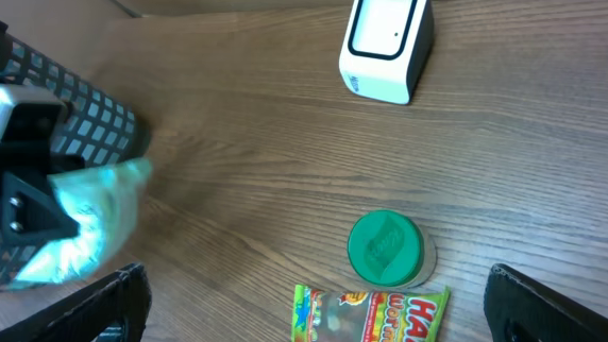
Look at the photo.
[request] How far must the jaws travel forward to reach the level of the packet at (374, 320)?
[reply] around 15.6 centimeters
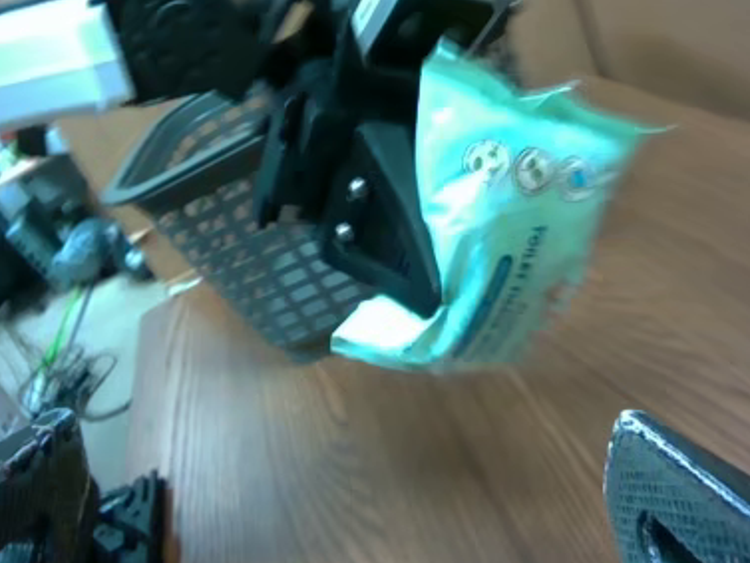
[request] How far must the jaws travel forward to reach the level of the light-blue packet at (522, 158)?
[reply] around 9.6 centimeters
